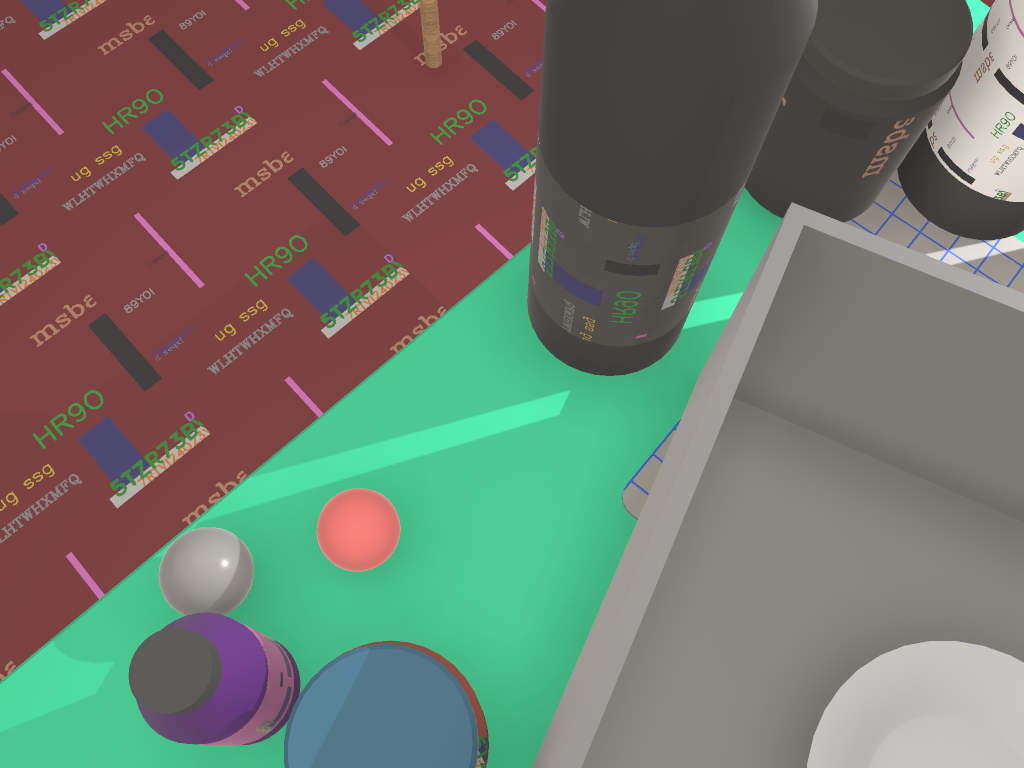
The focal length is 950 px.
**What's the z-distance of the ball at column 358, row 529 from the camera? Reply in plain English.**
The ball at column 358, row 529 lies at roughly 438 millimeters from the camera.

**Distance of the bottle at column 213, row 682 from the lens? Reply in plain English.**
In camera coordinates, the bottle at column 213, row 682 has a depth of 348 millimeters.

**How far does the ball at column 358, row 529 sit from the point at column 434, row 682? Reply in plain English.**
The point at column 434, row 682 and the ball at column 358, row 529 are 106 millimeters apart.

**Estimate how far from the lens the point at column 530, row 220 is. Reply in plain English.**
Relative to the camera, the point at column 530, row 220 sits at a depth of 1486 millimeters.

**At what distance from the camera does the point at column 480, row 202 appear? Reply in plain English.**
The range from the camera to the point at column 480, row 202 is 1497 millimeters.

